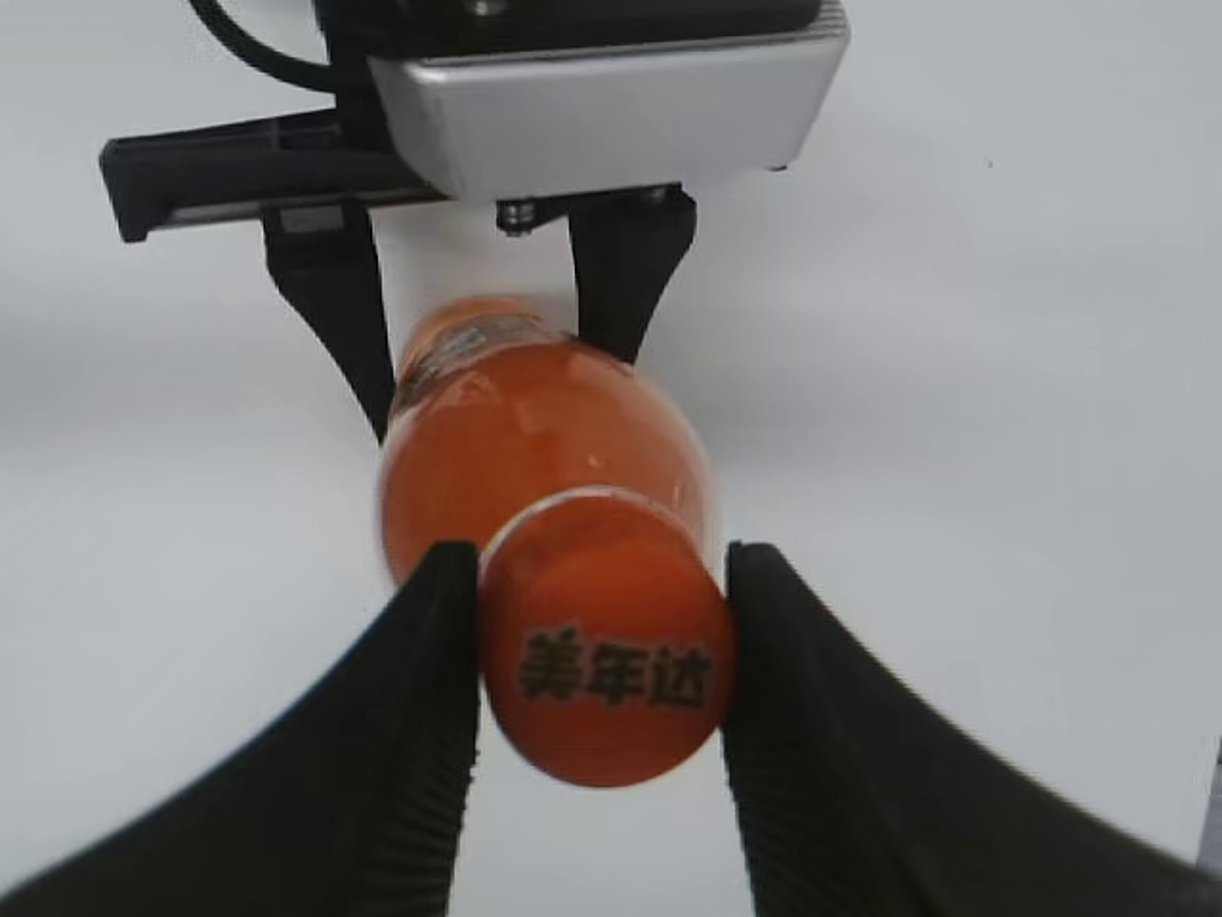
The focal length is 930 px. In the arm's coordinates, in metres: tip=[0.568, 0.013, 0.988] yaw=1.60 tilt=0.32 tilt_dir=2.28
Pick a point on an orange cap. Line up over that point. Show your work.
Orange cap: at (608, 665)
Going straight down, the gripper lands at: (606, 620)
Offset right in the picture ≈ -0.005 m
Offset up in the picture ≈ 0.002 m
Picture right, in the arm's axes = (cos(yaw), sin(yaw)) = (cos(1.60), sin(1.60)) = (-0.029, 1.000)
Picture up, in the arm's axes = (-sin(yaw), cos(yaw)) = (-1.000, -0.029)
Move = offset right · picture right + offset up · picture up = -0.005 · (-0.029, 1.000) + 0.002 · (-1.000, -0.029) = (-0.002, -0.005) m
New position = tip + move = (0.568, 0.013) + (-0.002, -0.005) = (0.566, 0.008) m
Distance to move = √((-0.002)² + (-0.005)²) = 0.005 m
Lined up already (within 0.02 m)? 0.005 < 0.02, so yes
